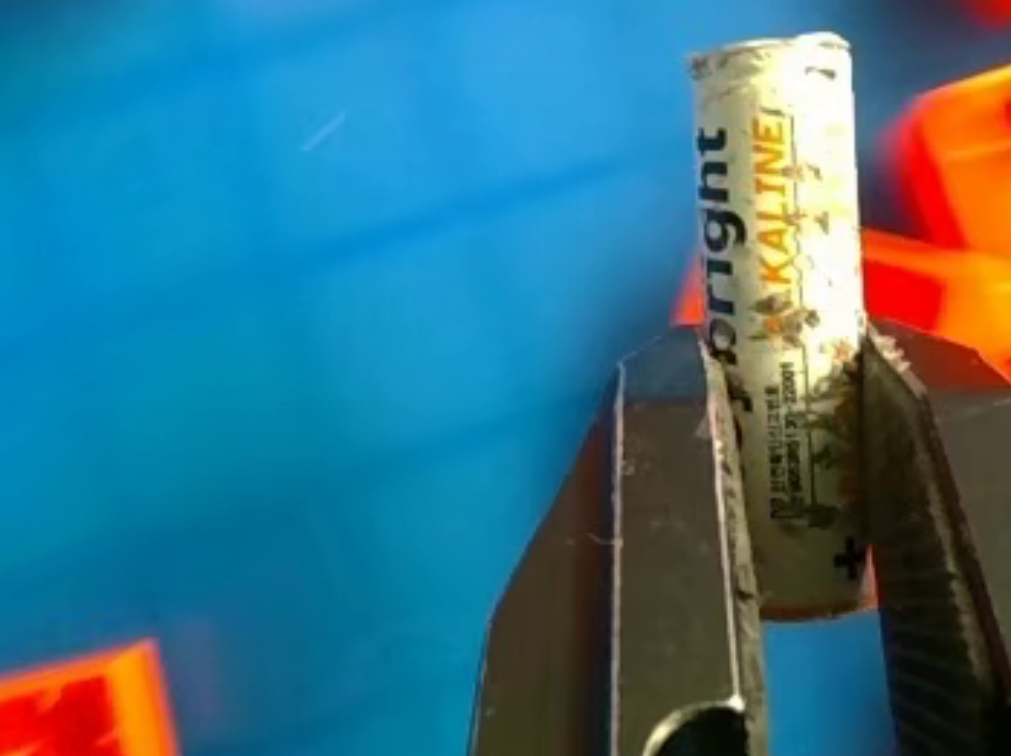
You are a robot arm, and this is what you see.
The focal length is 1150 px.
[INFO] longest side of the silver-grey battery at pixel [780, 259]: 0.047 metres
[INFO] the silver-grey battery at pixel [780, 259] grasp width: 0.013 metres
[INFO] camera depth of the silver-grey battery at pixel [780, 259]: 0.093 metres
